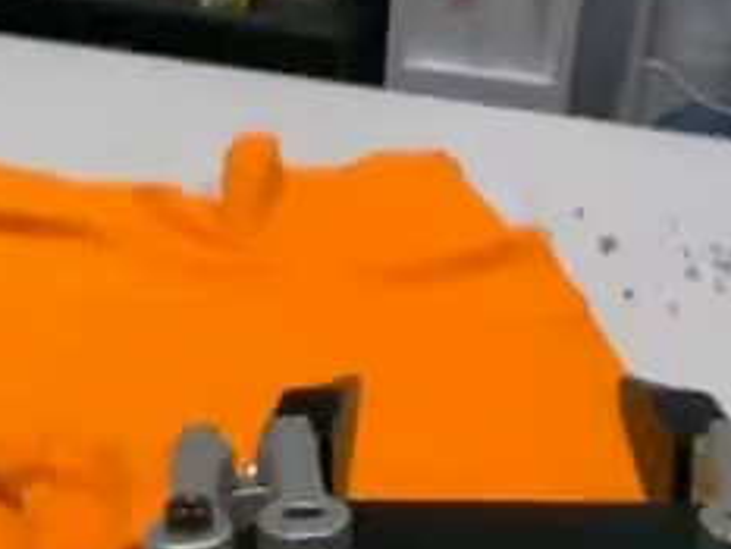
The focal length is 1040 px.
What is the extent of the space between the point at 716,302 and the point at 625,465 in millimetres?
125

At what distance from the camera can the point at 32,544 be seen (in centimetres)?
32.0

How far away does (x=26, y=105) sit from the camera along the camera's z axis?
23.30 inches

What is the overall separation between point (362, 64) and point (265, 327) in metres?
1.440

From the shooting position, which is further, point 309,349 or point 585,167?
point 585,167

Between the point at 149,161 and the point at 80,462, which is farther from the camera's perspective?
the point at 149,161

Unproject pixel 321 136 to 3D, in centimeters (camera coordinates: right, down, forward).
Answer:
(-2.4, -7.7, 57.7)

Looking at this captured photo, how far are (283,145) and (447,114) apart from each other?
10.7cm

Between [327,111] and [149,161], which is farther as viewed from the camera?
[327,111]

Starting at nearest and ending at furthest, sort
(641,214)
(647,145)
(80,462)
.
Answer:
(80,462) < (641,214) < (647,145)

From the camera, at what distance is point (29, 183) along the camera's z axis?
0.504 metres

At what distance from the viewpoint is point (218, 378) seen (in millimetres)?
391

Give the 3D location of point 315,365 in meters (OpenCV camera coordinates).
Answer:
(-0.018, 0.033, 0.399)

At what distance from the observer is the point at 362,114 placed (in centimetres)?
60.5

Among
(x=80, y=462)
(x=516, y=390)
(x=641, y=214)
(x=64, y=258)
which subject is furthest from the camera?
(x=641, y=214)

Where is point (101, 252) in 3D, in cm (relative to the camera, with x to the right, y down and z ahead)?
(-11.3, -1.1, 46.0)

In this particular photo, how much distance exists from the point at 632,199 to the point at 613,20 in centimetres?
139.3

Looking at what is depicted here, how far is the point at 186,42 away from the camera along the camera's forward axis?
5.929 ft

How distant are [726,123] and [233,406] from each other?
4.817 ft

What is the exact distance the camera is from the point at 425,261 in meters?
0.463

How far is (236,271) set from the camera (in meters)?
0.453

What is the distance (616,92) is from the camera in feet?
6.064
